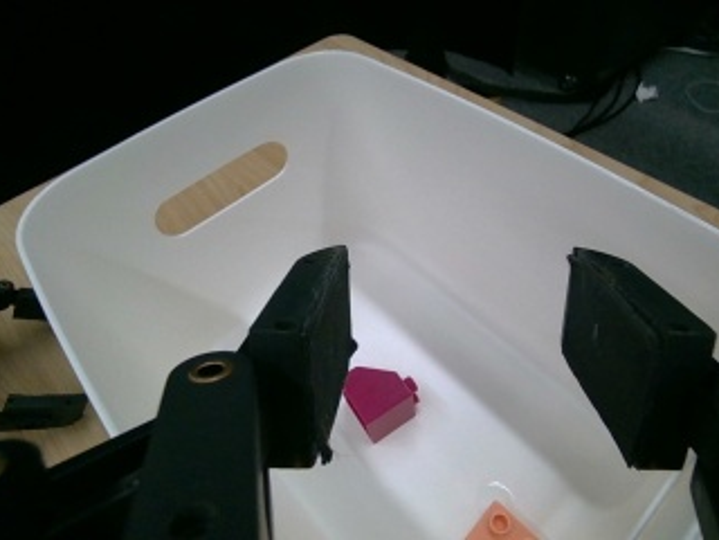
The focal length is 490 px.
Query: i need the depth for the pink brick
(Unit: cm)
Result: The depth is 25.7 centimetres.
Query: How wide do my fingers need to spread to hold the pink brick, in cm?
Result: Somewhere near 3.3 centimetres.
